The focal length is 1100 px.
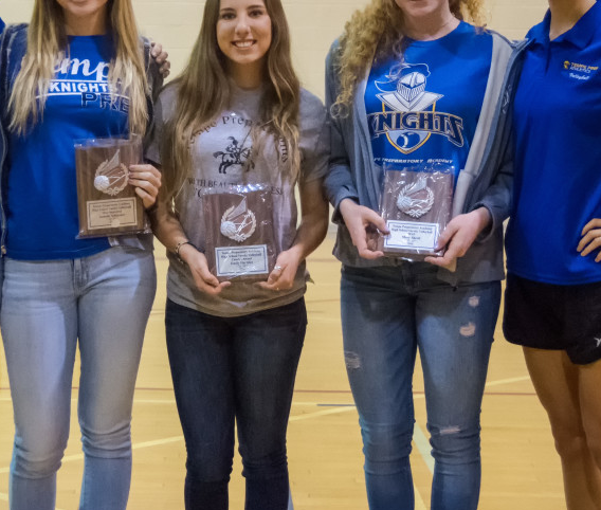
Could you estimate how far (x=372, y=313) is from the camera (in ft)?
8.16

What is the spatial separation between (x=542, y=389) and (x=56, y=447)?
1.12 metres

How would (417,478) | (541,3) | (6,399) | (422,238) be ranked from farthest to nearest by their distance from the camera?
(541,3), (6,399), (417,478), (422,238)

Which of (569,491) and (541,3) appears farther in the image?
(541,3)

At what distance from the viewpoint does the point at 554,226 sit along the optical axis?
2.39m

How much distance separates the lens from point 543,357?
249 cm

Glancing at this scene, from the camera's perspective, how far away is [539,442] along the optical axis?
419 centimetres

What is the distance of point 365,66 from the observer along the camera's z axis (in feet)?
8.17

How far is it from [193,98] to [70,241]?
0.42m

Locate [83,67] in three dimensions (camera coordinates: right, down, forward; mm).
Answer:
(-486, -419, 2441)

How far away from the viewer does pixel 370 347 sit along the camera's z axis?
8.17ft

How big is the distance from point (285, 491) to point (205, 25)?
108 cm

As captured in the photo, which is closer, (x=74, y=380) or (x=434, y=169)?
(x=434, y=169)

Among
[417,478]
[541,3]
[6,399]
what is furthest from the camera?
[541,3]

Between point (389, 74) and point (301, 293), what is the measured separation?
532 millimetres

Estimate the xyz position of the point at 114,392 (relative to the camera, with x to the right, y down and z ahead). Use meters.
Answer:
(-0.42, 0.31, 2.47)

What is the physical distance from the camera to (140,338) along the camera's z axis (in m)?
2.48

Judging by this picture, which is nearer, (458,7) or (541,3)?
(458,7)

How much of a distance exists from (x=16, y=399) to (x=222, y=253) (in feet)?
1.90

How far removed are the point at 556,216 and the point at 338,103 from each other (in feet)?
1.81

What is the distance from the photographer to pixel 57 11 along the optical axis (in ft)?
8.11

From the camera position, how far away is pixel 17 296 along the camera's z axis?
2.44 meters

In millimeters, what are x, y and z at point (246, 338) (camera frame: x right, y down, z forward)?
(-123, 187, 2464)
